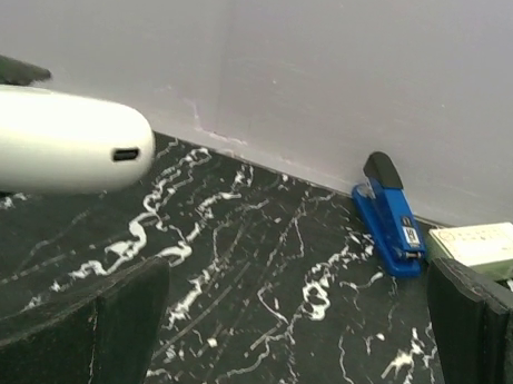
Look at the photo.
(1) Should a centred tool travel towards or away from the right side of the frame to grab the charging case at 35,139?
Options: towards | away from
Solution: away from
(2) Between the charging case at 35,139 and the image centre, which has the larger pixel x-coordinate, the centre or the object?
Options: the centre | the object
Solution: the centre
